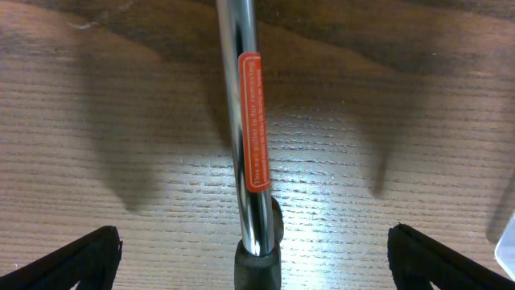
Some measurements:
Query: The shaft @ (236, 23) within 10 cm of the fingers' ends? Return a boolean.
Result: true
